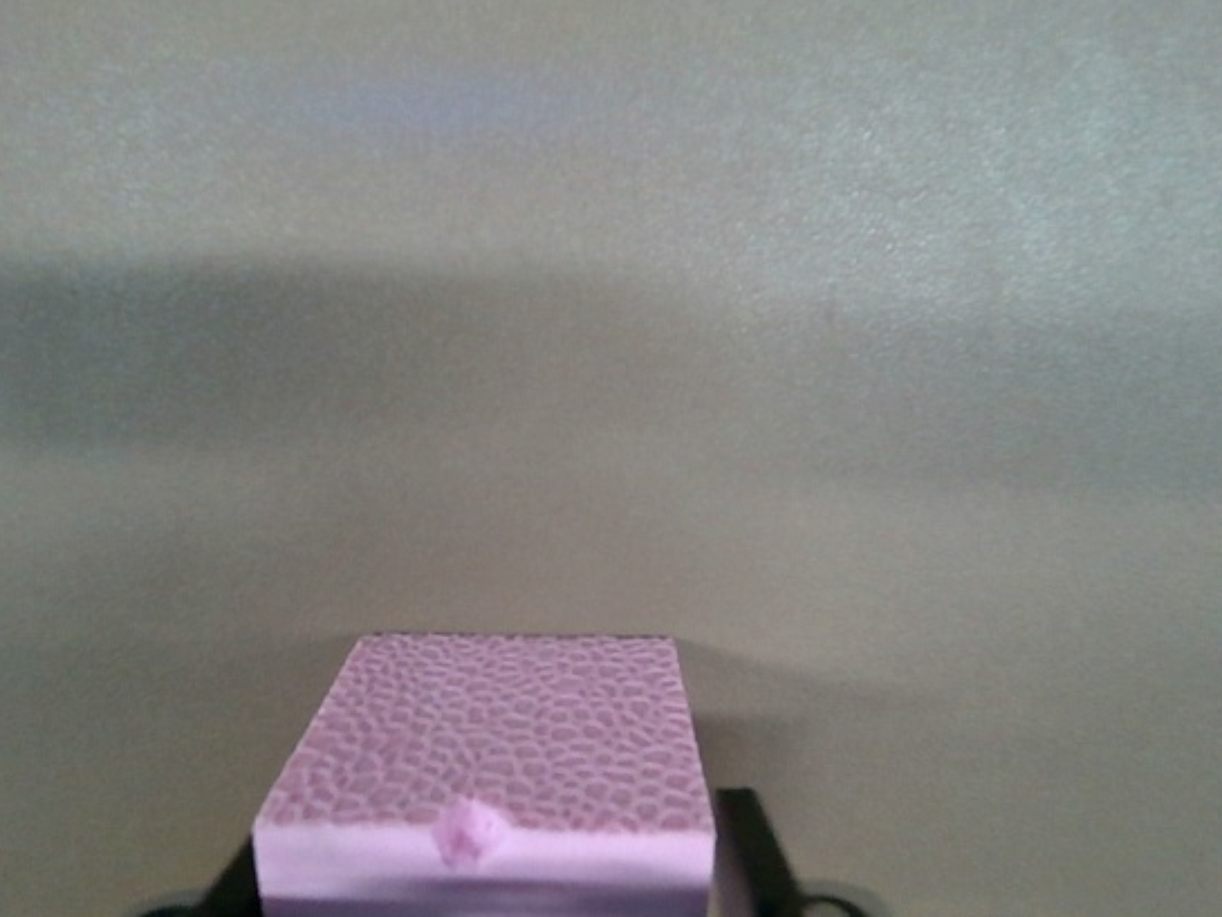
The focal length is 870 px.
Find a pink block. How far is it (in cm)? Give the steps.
Location: (485, 835)
Opposite edges: (254, 835), (711, 835)
Size in pixels = 711 − 254 = 457 px
Actual size ≈ 5.9 cm
Depth = focal length × actual size / size in pixels = 870 × 5.9 / 457 = 11.2 cm
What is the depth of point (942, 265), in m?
0.149
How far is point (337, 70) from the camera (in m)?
0.142
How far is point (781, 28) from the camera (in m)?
0.140
